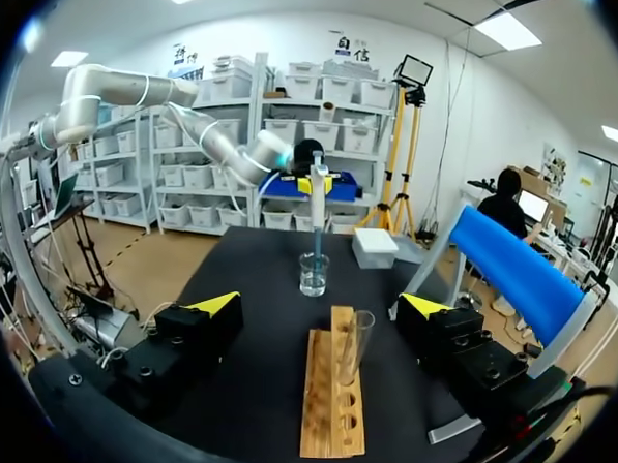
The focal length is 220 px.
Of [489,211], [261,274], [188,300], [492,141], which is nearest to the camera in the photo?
[188,300]

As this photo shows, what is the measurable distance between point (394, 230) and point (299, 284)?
1753mm

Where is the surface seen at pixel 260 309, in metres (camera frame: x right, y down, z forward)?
(-0.103, 0.165, 0.433)

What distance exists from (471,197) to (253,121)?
226.3cm

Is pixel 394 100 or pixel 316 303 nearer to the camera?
pixel 316 303

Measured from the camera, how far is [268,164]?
1.959ft

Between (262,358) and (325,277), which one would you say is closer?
(262,358)

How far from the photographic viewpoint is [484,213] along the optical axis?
112.5cm

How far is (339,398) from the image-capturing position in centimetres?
19.7

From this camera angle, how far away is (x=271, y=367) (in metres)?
0.309

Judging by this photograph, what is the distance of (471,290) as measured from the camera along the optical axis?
145.6 cm

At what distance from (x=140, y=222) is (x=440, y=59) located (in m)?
4.132

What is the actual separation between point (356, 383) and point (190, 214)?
2.327 meters

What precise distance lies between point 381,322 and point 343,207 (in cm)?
198.0

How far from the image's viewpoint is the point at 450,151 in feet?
6.892

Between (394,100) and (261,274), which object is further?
(394,100)

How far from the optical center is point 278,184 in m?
1.823

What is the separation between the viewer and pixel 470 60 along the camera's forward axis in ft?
4.976

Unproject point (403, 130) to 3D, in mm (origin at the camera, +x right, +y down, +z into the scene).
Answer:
(1008, -1083, 2016)

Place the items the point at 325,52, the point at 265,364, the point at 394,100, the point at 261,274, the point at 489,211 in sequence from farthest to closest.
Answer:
the point at 325,52, the point at 394,100, the point at 489,211, the point at 261,274, the point at 265,364

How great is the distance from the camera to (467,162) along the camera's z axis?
2.133 m

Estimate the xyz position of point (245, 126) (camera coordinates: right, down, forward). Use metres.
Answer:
(-0.621, -0.999, 1.868)

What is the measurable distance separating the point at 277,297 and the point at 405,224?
2.312m
